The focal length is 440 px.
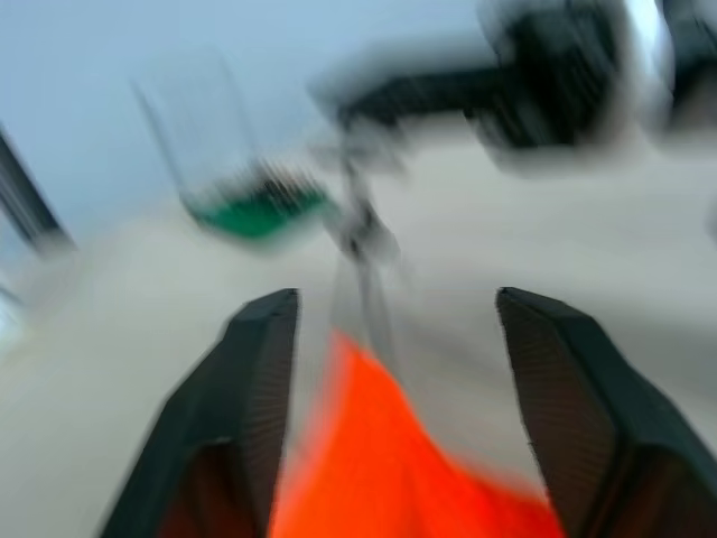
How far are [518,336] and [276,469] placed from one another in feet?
0.172

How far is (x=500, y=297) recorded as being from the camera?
102 millimetres

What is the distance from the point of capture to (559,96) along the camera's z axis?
0.564 feet

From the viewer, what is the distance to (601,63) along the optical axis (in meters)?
0.160

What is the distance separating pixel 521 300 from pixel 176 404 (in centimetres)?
6.7

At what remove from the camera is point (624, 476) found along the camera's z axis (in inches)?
2.43

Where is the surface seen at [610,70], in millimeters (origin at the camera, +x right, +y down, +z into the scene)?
(92, -73, 160)

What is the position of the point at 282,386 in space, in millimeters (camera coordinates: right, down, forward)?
(-14, 21, 80)

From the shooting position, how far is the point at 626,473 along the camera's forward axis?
61mm

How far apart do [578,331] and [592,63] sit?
134 mm

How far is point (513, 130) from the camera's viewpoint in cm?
18.5

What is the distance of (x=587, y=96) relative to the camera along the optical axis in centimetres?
16.7

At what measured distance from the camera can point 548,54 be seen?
0.550 ft

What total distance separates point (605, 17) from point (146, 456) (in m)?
0.191

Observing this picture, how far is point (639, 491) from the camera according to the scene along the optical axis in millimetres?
62

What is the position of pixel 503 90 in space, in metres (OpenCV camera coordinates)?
(0.060, -0.074, 0.181)
